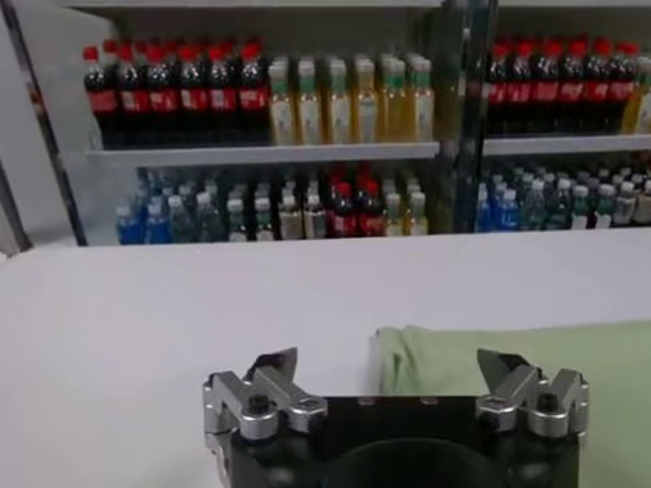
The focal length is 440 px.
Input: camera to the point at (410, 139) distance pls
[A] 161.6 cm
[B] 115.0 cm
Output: B
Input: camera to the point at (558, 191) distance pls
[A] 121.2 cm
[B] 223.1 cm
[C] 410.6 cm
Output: A
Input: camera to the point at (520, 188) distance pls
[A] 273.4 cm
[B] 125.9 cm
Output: B
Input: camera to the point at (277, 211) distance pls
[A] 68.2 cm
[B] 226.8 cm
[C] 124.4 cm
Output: C
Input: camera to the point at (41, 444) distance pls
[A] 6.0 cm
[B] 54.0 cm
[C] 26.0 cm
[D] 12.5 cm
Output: C
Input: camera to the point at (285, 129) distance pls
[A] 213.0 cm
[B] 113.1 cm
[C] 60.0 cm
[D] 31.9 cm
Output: B
